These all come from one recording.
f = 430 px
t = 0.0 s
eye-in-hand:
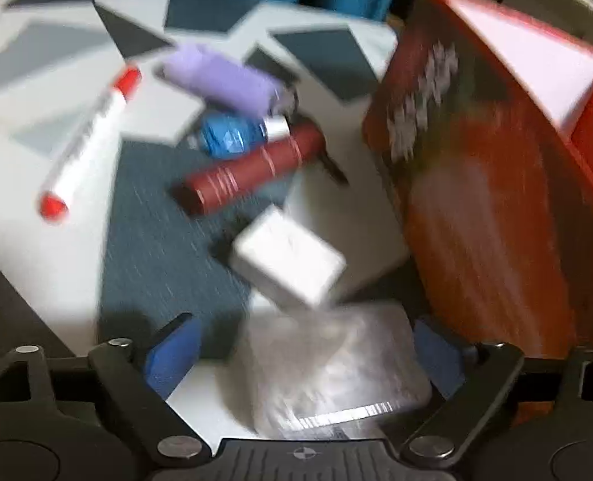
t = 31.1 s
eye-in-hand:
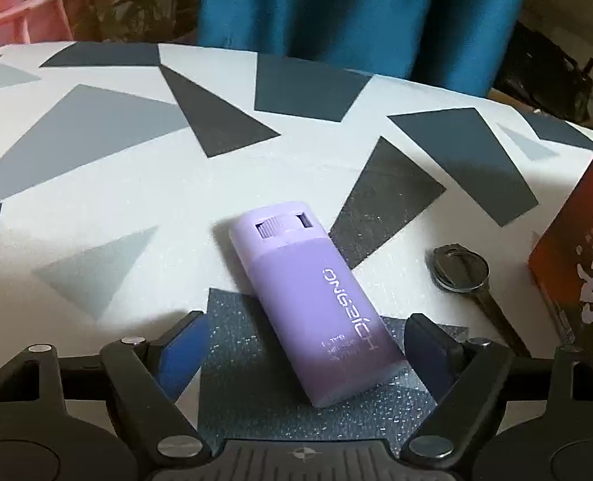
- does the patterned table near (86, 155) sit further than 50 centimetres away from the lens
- No.
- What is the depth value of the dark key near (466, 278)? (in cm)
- 20.5 centimetres.
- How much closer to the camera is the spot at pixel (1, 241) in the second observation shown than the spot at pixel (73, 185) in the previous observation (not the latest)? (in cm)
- 3.8 centimetres.
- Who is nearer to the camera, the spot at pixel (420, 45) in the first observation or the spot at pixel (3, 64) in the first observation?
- The spot at pixel (420, 45) in the first observation.
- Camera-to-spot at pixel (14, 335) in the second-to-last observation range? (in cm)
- 16.5 centimetres.
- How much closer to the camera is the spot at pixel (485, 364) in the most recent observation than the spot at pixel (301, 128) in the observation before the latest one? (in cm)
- 18.6 centimetres.
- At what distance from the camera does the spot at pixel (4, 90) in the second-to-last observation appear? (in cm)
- 25.2 centimetres.
